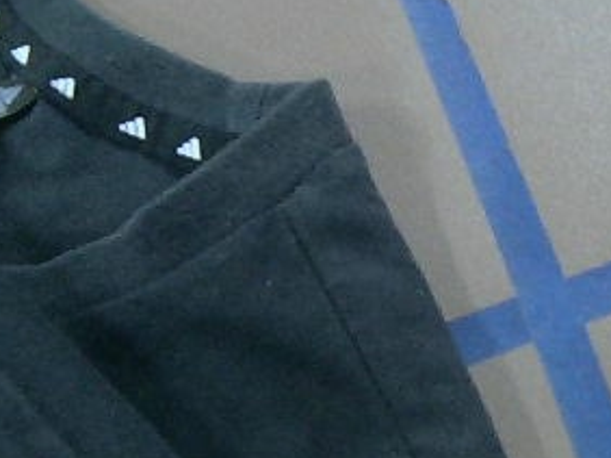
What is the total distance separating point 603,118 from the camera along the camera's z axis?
0.651 ft

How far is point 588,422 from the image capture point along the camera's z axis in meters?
0.172

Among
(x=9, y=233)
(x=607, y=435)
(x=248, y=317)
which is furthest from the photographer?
(x=9, y=233)

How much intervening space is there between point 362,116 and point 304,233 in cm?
3.8

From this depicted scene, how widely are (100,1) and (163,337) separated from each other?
3.90 inches

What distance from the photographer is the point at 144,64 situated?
22.8 centimetres

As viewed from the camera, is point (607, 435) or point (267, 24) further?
point (267, 24)

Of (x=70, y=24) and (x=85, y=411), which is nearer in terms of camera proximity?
(x=85, y=411)

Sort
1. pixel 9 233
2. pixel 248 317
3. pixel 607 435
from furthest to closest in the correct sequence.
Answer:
pixel 9 233 → pixel 248 317 → pixel 607 435

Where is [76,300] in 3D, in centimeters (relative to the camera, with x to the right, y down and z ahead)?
(-4.5, 1.4, 20.6)

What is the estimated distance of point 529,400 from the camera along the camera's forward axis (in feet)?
0.582

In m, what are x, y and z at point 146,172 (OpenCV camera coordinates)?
(-0.033, -0.012, 0.218)

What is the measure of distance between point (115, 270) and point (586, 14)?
11.1cm

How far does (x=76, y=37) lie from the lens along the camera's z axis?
23.9cm

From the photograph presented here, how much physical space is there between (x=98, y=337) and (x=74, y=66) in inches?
2.64

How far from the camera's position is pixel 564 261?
0.187 metres

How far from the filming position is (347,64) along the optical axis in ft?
0.737

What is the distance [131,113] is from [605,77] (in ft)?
0.331

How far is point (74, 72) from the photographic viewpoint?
235mm

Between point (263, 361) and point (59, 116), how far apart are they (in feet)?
0.264

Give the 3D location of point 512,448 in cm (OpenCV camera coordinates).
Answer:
(3.7, 3.9, 17.5)

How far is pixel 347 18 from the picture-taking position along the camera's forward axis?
0.757 feet

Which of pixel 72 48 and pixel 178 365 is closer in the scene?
pixel 178 365
